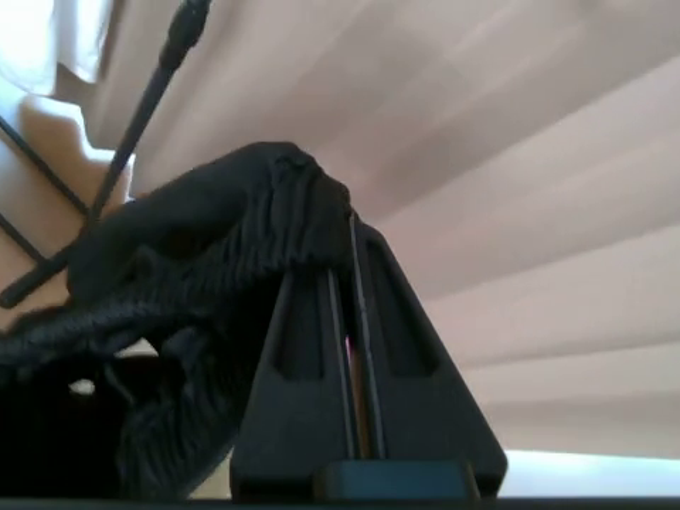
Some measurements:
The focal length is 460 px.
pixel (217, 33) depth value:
74.9 cm
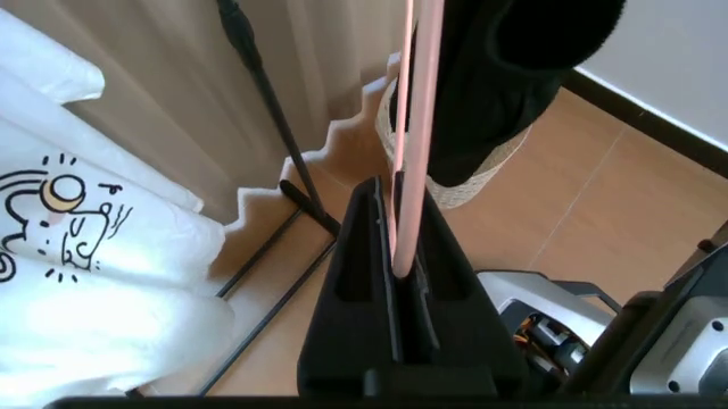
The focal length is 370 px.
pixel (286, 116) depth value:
107.8 cm
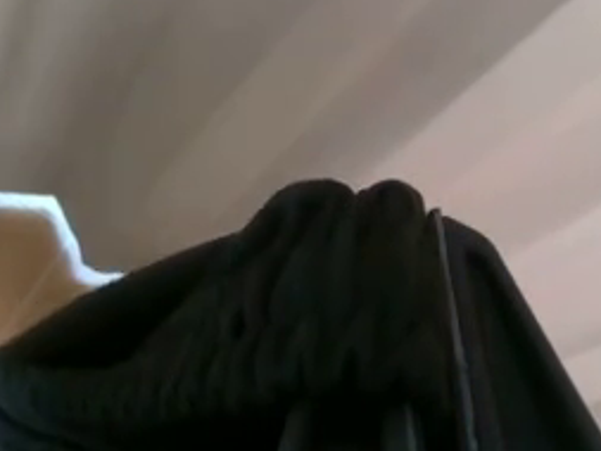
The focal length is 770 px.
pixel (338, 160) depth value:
85.3 cm
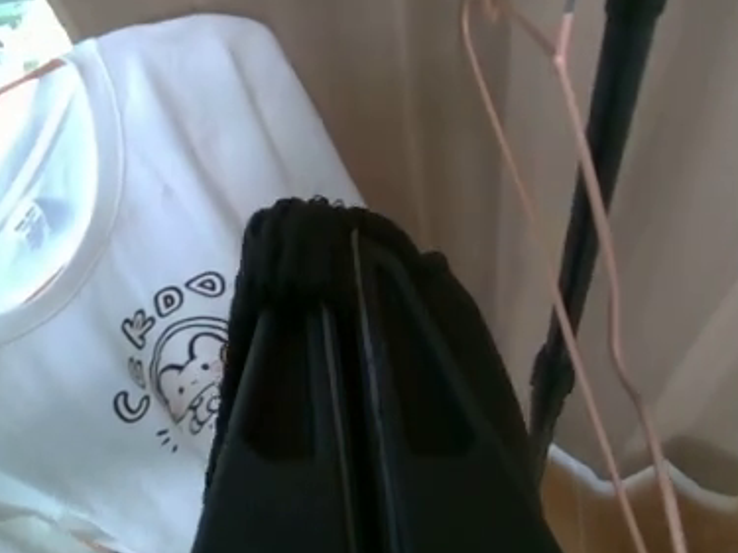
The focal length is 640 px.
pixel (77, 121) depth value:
40.3 cm
